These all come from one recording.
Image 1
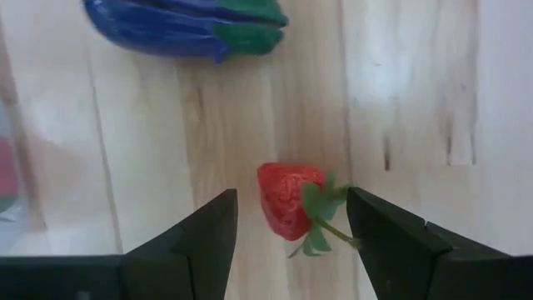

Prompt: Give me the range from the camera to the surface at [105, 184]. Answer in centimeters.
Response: approximately 14.0 centimetres

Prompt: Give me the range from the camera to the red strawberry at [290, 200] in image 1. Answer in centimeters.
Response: approximately 10.3 centimetres

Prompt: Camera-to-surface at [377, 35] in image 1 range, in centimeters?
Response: approximately 11.6 centimetres

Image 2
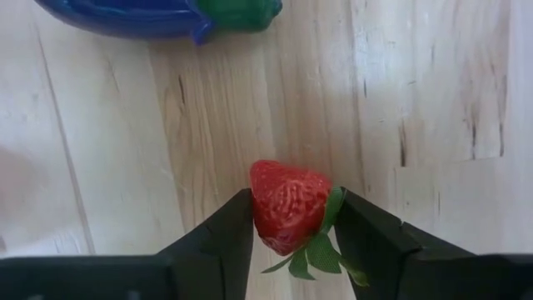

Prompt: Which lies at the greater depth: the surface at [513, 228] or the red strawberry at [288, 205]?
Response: the surface at [513, 228]

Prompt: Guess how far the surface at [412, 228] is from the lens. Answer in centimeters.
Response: approximately 7.0 centimetres

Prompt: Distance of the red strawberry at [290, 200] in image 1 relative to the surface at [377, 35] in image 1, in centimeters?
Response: approximately 7.9 centimetres

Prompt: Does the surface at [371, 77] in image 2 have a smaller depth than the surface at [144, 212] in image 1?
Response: yes

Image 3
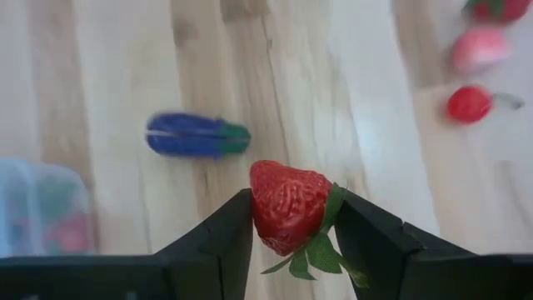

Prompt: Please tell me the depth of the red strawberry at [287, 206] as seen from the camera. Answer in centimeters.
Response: approximately 8.2 centimetres

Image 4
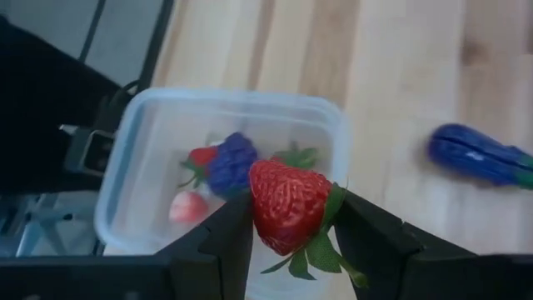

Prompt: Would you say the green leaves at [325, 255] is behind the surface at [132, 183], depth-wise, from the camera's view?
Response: no

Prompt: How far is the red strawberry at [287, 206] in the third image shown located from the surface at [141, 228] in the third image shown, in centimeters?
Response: approximately 18.0 centimetres

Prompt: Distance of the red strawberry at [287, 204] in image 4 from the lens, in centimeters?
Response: approximately 8.2 centimetres

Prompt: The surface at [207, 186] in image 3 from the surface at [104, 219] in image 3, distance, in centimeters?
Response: approximately 9.2 centimetres

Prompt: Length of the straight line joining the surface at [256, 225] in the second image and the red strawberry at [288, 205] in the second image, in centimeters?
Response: approximately 1.5 centimetres

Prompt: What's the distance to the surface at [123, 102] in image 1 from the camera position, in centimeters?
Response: approximately 13.3 centimetres

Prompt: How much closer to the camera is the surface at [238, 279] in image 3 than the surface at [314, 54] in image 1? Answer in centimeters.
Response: 4.4 centimetres

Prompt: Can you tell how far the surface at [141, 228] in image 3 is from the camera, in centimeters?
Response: approximately 21.8 centimetres

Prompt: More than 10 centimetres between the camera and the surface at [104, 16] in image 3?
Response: yes

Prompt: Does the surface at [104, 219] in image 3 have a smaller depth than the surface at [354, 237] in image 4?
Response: no

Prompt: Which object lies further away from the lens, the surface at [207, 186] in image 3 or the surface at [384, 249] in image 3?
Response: the surface at [207, 186] in image 3

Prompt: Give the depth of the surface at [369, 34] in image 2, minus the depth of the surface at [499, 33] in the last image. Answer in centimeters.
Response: -12.1 centimetres

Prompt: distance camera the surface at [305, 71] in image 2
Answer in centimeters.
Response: approximately 10.2 centimetres

